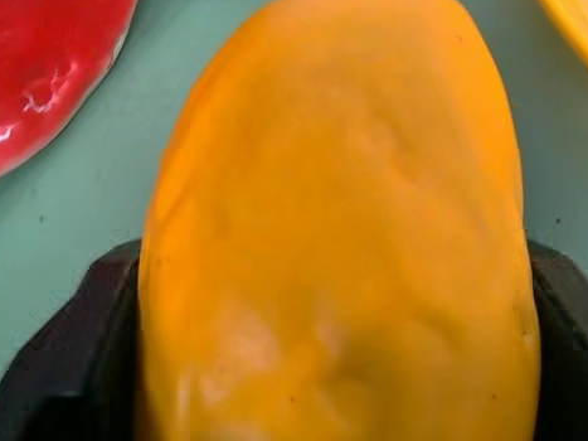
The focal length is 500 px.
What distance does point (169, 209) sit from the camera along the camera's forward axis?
6.7 centimetres

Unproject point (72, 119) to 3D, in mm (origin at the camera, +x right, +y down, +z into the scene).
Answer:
(-59, -27, 129)

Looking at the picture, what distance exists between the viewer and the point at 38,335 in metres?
0.063

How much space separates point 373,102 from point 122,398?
0.165 ft

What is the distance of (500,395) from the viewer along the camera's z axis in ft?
0.204

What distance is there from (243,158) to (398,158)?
1.9 centimetres

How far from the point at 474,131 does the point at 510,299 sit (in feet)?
0.073

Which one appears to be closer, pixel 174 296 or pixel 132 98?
pixel 174 296

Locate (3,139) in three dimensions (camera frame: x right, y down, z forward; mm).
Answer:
(-69, -19, 114)

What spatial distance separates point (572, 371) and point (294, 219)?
0.040m

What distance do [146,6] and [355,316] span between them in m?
0.114

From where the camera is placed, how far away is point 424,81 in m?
0.067

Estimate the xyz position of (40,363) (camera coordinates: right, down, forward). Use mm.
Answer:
(-31, 18, 59)

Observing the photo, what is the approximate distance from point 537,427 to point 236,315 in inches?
1.77

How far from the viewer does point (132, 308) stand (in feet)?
0.227

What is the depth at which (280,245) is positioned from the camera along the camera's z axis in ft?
0.197

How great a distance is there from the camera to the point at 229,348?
59 mm

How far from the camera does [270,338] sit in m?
0.059

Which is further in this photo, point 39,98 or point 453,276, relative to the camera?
point 39,98

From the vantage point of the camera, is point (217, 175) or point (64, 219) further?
point (64, 219)

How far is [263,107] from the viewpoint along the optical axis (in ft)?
0.210
